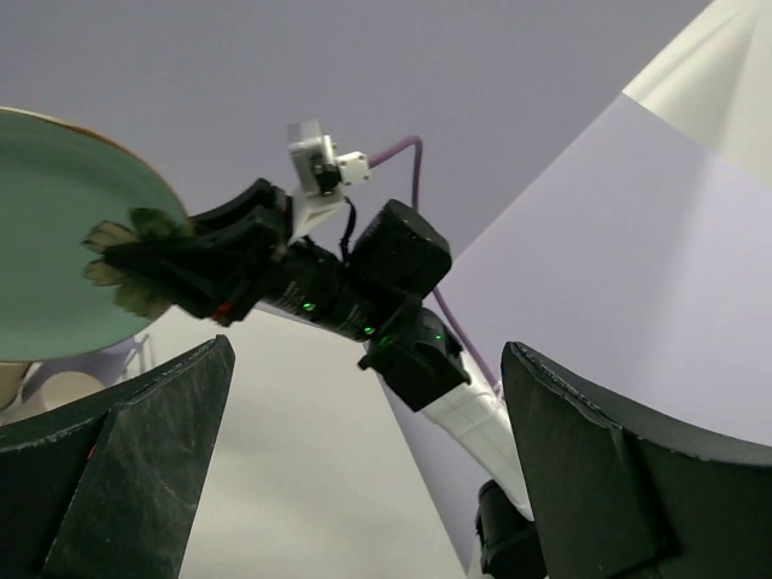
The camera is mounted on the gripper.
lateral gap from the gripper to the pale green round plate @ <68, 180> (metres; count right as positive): -0.189
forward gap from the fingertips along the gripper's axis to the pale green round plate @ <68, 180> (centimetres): 15.0
